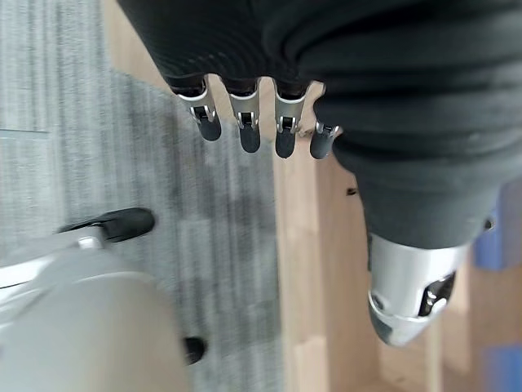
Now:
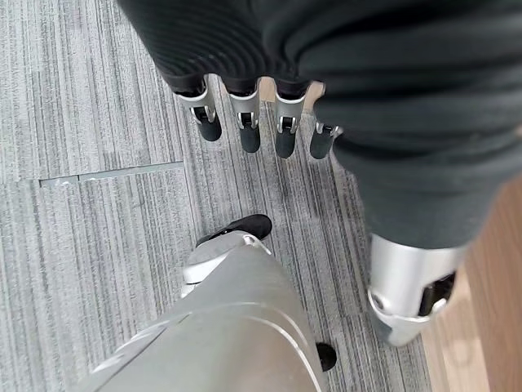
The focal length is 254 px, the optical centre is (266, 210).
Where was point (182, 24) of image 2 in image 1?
on the gripper
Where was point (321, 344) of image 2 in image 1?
[193, 338]
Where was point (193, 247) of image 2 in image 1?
[51, 237]
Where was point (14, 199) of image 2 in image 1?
out of view
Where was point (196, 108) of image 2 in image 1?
on the gripper
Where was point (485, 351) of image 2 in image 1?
[328, 342]
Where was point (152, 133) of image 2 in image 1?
[8, 90]
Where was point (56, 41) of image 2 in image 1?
out of view
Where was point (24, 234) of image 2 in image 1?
out of view
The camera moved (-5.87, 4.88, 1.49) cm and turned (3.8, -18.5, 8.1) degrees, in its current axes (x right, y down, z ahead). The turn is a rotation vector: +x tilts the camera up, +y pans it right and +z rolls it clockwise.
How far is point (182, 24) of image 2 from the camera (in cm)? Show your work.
In image 1: it moves with the camera, so can't triangulate
Depth ≈ 6.2 cm
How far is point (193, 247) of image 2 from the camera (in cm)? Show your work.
In image 1: (51, 237)
Lens distortion: small
Corrected for the turn = (51, 237) rotated by (-3.8, 18.5, -8.1) degrees = (169, 268)
Parallax in x = 169 − 193 = -24 px
Pixels from centre = 169 − 266 = -97 px
Depth = (focal length × move right − pixels from centre × move ahead) / parallax = (254 × (-5.87) − (-97) × 1.49) / (-24) = (-1490.98 − (-144.53)) / (-24) = -1346.45 / (-24) = 56.1 cm
